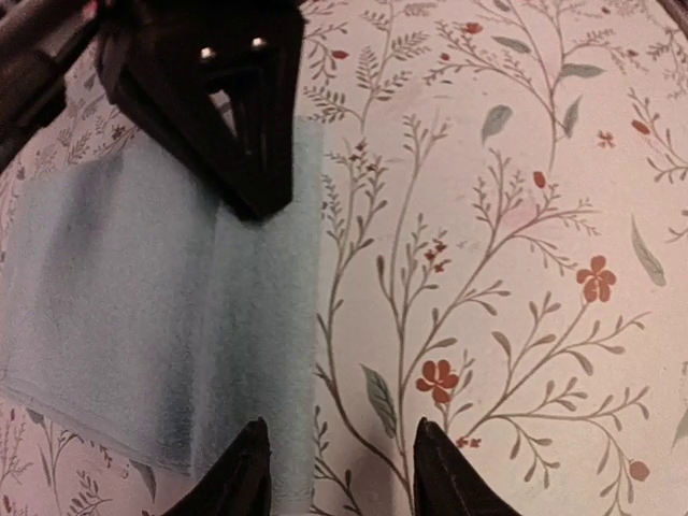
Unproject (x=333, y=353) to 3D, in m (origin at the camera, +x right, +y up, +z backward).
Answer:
(-0.003, -0.038, -0.137)

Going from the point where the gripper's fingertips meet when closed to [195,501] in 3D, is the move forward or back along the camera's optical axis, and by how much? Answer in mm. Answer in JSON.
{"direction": "back", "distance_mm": 39}

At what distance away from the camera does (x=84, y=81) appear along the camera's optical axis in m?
0.291

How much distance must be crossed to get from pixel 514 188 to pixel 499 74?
0.224 feet

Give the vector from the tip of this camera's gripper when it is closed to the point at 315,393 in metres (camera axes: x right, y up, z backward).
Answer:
(-0.010, -0.002, -0.039)

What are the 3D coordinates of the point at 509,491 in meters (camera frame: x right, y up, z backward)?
(0.060, -0.085, -0.102)

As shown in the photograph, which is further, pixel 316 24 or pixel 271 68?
pixel 316 24

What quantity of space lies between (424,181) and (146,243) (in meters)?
0.138

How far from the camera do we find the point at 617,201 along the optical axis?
0.410 ft

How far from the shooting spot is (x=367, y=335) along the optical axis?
13.6 cm

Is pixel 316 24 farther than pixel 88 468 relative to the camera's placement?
Yes

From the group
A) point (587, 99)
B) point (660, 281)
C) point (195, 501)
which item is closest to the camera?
point (195, 501)

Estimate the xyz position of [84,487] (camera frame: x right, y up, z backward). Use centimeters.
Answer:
(-14.5, -13.2, -14.2)

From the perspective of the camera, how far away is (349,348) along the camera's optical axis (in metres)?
0.136

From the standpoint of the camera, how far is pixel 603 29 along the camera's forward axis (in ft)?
0.509

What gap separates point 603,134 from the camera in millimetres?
136

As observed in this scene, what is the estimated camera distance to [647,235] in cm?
11.7

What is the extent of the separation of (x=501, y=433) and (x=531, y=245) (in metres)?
0.072

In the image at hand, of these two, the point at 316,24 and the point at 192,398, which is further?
the point at 316,24

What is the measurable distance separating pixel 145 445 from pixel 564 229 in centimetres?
20.3

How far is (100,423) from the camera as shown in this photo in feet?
0.484

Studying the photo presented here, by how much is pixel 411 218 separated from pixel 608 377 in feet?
0.333

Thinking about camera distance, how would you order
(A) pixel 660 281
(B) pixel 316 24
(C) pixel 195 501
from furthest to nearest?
(B) pixel 316 24
(A) pixel 660 281
(C) pixel 195 501

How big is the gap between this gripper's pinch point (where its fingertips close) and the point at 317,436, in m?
0.039

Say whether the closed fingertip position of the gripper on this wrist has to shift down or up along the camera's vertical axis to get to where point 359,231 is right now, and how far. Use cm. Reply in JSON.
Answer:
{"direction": "up", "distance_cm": 6.0}

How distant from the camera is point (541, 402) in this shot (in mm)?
110

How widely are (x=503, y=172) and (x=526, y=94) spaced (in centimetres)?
5.0
